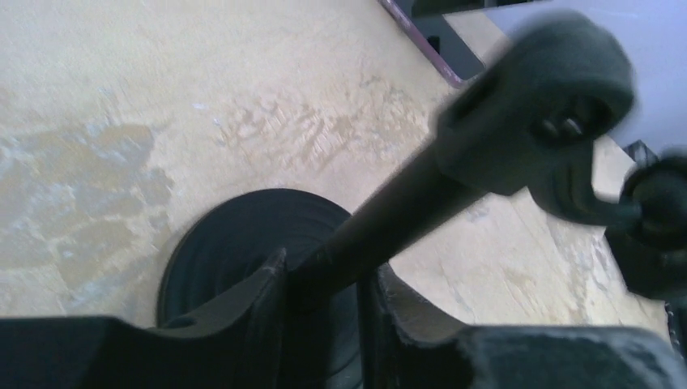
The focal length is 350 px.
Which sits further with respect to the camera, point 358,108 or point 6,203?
point 358,108

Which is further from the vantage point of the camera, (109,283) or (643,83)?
(643,83)

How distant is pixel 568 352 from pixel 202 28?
25.5cm

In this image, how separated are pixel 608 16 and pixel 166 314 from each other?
62.7 centimetres

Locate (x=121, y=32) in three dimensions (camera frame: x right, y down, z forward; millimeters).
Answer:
(-127, -92, 193)

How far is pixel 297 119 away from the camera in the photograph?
227mm

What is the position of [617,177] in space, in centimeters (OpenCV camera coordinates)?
(35.9, -2.7, 45.9)

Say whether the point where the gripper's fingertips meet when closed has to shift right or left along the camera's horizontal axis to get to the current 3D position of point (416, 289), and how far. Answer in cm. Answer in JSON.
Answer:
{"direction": "right", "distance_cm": 4.9}

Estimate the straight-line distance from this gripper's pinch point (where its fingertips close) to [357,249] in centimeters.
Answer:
4.8

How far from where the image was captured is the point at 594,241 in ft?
1.138

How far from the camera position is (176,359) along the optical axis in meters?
0.049

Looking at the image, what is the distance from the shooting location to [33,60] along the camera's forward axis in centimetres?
16.3

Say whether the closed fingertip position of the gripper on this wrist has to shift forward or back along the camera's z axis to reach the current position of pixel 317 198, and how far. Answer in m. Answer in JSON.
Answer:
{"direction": "forward", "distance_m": 0.051}

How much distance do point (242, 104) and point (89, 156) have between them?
0.085 metres

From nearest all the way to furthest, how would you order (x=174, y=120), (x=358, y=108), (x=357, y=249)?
(x=357, y=249) < (x=174, y=120) < (x=358, y=108)

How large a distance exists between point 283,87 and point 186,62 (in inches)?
2.38

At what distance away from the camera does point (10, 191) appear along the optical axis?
0.445 feet

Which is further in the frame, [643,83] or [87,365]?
[643,83]

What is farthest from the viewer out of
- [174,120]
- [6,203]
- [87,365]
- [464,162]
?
[174,120]

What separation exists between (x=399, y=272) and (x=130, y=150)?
0.158 metres

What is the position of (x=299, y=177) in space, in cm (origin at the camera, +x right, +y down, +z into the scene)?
(-2.9, -1.2, 20.7)

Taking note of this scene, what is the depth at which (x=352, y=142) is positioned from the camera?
0.243m

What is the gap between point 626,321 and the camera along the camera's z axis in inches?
12.18

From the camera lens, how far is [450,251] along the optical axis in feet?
0.790

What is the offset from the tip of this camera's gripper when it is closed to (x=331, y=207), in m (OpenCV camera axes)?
(-0.002, -0.020, 0.053)

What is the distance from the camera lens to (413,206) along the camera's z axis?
0.267 ft

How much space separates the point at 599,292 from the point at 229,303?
0.342m
